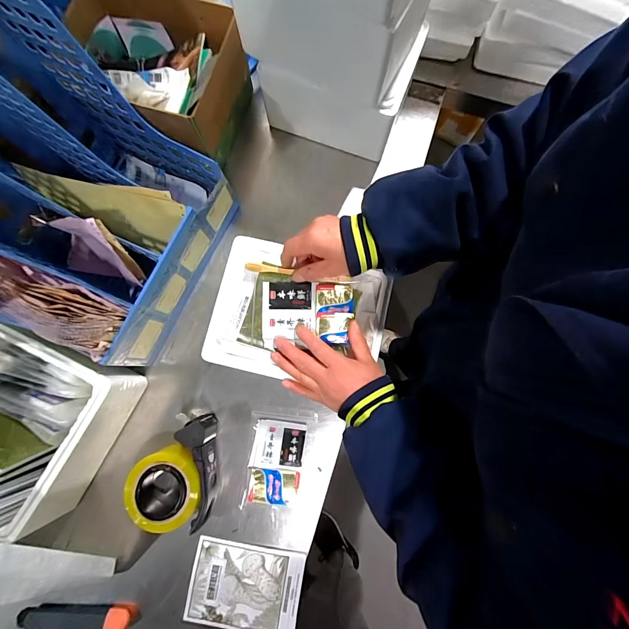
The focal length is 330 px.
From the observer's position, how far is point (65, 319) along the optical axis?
42.2cm

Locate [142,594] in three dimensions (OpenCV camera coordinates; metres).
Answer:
(-0.273, 0.443, 0.526)

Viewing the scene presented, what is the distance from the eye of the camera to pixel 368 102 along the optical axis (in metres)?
0.498

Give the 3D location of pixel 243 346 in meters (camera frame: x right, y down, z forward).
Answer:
(-0.092, 0.042, 0.434)

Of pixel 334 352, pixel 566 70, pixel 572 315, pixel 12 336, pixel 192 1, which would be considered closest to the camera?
pixel 572 315

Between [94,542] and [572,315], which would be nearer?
[572,315]

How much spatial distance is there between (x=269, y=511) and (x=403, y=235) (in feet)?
1.493

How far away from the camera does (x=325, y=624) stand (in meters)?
0.742

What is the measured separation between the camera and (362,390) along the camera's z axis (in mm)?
388

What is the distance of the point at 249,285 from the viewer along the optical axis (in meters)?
0.446

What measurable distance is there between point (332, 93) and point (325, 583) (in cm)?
112.0

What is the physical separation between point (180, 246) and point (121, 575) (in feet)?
1.684

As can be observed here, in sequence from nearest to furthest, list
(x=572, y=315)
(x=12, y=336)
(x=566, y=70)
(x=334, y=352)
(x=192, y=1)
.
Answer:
(x=572, y=315) < (x=566, y=70) < (x=334, y=352) < (x=12, y=336) < (x=192, y=1)

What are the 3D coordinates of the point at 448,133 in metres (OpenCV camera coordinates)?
(0.558, -0.750, 1.377)

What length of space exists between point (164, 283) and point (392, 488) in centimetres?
39.5

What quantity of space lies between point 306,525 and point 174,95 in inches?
27.13

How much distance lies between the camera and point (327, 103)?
1.715 feet

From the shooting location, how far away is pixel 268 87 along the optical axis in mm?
527

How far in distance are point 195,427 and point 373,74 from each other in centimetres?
55.7

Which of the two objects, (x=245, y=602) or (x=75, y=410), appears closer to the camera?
(x=75, y=410)

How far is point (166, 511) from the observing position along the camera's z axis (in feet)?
1.650

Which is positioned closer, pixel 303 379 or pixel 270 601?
pixel 303 379

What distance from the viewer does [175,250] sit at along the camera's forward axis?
1.548 feet
